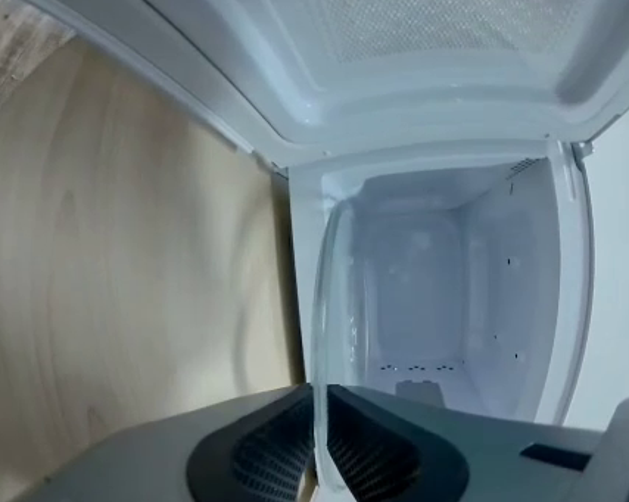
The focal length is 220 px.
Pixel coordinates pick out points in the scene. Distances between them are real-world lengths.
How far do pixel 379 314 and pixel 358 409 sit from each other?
35.7 centimetres

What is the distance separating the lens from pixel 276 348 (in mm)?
169

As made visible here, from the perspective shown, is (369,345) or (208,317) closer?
(208,317)

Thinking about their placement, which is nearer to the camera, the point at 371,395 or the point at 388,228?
the point at 371,395

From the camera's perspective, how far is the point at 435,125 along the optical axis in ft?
0.380

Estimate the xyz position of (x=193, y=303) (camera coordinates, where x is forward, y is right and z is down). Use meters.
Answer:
(0.103, -0.062, 0.026)

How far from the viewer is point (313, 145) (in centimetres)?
14.0

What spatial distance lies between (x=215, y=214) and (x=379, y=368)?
1.270 feet

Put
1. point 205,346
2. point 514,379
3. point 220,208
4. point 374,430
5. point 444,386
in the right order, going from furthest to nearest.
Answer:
1. point 444,386
2. point 514,379
3. point 220,208
4. point 205,346
5. point 374,430

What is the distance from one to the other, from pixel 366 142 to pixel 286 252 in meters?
0.113

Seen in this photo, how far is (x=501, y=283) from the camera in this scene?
235mm

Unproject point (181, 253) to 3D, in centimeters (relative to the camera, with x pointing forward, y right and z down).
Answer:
(10.0, -6.5, 0.0)

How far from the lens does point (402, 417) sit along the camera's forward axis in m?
0.063

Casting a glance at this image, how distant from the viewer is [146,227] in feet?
0.272

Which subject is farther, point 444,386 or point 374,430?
point 444,386

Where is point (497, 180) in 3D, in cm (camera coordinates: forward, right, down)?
(19.1, 18.9, -7.9)

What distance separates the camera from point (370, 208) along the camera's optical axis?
36.8 cm

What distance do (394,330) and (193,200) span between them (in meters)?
0.402

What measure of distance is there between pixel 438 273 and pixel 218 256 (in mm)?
375

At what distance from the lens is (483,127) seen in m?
0.109

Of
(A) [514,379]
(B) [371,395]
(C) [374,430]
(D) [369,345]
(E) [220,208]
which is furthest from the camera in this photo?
(D) [369,345]

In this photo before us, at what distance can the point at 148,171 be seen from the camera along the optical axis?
8.4 cm

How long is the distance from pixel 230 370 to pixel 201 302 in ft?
0.158
